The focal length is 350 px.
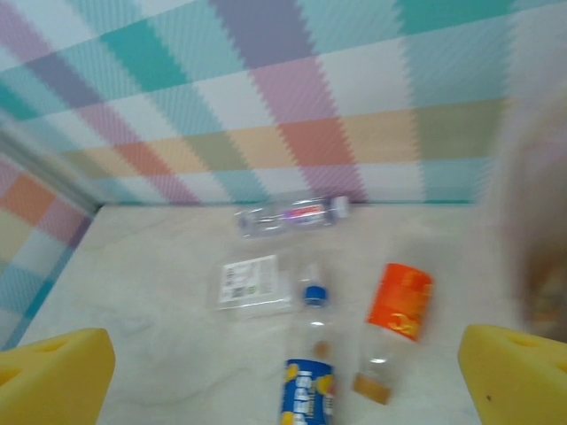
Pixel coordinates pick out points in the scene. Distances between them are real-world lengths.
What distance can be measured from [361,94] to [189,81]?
22.1 cm

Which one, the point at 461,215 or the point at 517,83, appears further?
the point at 461,215

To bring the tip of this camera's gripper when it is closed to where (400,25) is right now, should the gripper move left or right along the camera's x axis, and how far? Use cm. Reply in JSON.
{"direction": "right", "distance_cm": 11.0}

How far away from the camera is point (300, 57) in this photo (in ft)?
1.229

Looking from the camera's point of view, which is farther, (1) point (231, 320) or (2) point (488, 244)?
(1) point (231, 320)

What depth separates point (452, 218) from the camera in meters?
0.477

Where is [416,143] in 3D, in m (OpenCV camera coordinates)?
(0.171, -0.087, 0.432)

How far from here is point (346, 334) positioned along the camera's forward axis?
446mm

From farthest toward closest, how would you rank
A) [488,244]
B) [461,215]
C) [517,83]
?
[461,215] → [488,244] → [517,83]

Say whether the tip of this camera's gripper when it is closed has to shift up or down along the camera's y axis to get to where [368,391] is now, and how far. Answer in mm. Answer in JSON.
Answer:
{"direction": "down", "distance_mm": 154}

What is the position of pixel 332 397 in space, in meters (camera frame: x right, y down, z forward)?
(0.059, 0.205, 0.384)

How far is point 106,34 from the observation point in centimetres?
41.8

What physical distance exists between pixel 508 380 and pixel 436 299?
38.7 cm

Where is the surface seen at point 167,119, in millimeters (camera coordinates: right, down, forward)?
(-170, -143, 528)

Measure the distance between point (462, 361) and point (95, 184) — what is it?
85.4 cm

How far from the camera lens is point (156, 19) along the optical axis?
1.254ft

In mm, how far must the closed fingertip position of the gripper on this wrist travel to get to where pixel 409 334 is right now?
325

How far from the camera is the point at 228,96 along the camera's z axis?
0.453m

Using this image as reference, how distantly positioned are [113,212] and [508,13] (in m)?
0.793

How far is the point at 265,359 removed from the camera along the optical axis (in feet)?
1.542

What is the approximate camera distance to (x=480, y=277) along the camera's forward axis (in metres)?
0.420

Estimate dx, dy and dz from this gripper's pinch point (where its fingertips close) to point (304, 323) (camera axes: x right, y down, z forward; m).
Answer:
(0.033, 0.116, 0.384)

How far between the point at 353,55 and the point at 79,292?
2.207 ft

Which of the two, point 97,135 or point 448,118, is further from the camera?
point 97,135

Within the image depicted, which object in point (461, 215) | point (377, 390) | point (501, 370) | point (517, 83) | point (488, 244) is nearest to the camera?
point (501, 370)

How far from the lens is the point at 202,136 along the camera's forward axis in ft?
1.770

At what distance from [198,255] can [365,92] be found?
1.310 feet
